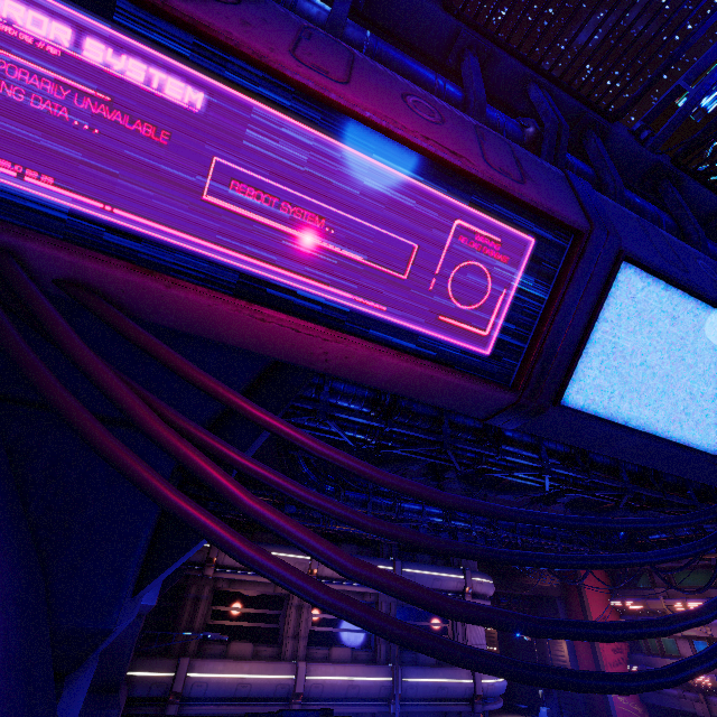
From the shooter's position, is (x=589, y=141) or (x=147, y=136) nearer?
(x=147, y=136)

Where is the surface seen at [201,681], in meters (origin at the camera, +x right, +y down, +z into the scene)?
(-6.47, 13.28, 14.73)

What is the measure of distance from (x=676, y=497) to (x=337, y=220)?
11.1 metres

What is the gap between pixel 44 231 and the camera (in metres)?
2.08

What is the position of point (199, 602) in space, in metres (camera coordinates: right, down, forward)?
(-7.38, 11.34, 16.69)

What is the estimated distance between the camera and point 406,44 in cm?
430

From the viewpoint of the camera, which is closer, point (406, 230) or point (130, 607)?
point (406, 230)

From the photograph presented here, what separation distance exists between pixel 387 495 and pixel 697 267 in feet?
45.1

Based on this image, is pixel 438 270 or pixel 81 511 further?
pixel 81 511

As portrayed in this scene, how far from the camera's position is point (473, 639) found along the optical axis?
21047 mm

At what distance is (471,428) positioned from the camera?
7.52 metres

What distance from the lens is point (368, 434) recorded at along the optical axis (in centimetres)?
682

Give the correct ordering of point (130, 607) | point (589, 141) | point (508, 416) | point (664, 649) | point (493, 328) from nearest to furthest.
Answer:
point (493, 328), point (508, 416), point (130, 607), point (589, 141), point (664, 649)

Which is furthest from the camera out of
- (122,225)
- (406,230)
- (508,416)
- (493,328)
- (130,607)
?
(130,607)

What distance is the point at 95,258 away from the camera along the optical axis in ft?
6.85

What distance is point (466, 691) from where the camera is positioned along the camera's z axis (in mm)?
18578

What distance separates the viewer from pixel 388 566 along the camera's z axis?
20156 mm

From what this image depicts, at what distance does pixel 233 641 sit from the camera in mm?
16703

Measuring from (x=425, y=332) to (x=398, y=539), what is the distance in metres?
1.50

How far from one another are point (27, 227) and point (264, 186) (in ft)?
4.50

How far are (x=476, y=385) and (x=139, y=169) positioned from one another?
2767 millimetres

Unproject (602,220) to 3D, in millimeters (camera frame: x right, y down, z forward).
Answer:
(2044, -1161, 3008)

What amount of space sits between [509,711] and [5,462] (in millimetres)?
48632
